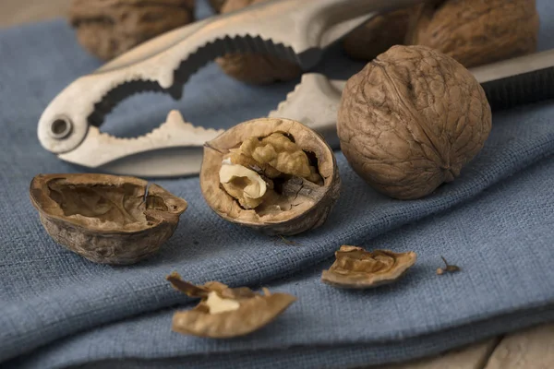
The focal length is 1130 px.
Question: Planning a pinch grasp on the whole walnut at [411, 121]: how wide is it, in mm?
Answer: 36

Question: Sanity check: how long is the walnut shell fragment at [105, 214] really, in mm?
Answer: 35

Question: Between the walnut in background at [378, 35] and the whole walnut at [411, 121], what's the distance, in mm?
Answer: 73

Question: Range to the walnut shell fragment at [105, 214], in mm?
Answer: 280

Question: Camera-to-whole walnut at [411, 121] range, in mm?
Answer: 265

